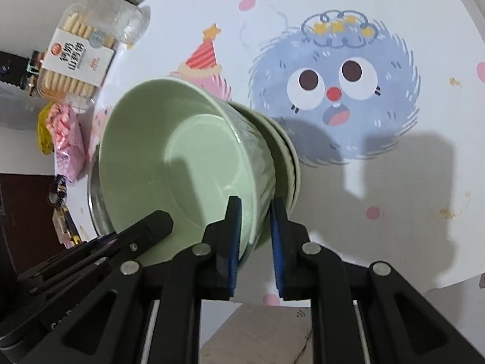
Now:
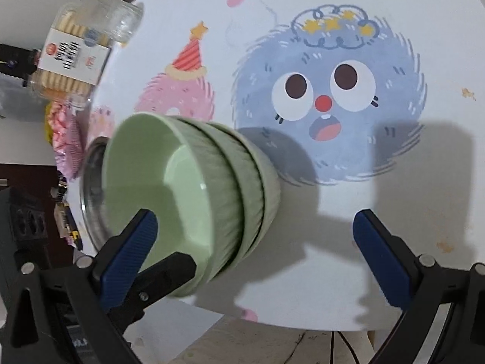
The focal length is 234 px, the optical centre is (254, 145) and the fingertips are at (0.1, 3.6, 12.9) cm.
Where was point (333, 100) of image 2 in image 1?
[342, 91]
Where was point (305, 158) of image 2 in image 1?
[320, 142]
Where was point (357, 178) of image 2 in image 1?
[366, 157]
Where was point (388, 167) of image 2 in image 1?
[392, 145]
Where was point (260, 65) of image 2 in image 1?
[274, 62]
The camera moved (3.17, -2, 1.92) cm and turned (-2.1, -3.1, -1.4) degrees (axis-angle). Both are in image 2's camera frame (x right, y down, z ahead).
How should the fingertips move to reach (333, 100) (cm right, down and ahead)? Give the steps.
Match in image 1: (342, 91)
Lens distortion: too large to triangulate
Depth ≈ 18.3 cm
Right of the camera ≈ 6.5 cm
Down from the camera ≈ -3.7 cm
From the fingertips = (right, down, depth) − fingertips = (6.5, -3.7, 18.3) − (0.1, 3.6, 12.9) = (6.4, -7.3, 5.4) cm
If I closed now, would that point be between the fingertips? no
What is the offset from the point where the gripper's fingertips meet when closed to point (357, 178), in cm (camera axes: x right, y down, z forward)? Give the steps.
Match in image 1: (366, 157)
Lens distortion: too large to triangulate
Depth ≈ 17.0 cm
Right of the camera ≈ 8.1 cm
Down from the camera ≈ 2.6 cm
From the fingertips = (right, down, depth) − fingertips = (8.1, 2.6, 17.0) − (0.1, 3.6, 12.9) = (8.0, -1.0, 4.1) cm
If I closed now, would that point be between the fingertips? no
